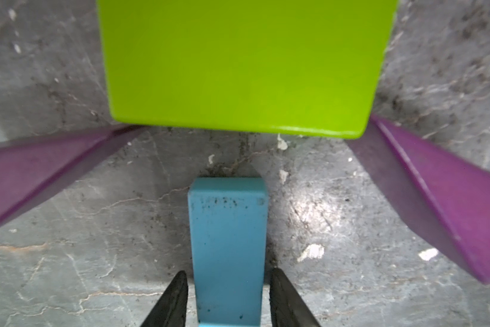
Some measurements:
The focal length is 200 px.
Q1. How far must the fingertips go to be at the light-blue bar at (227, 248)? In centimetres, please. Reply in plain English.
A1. Straight-line range from the fingertips to the light-blue bar at (227, 248): 3.2 cm.

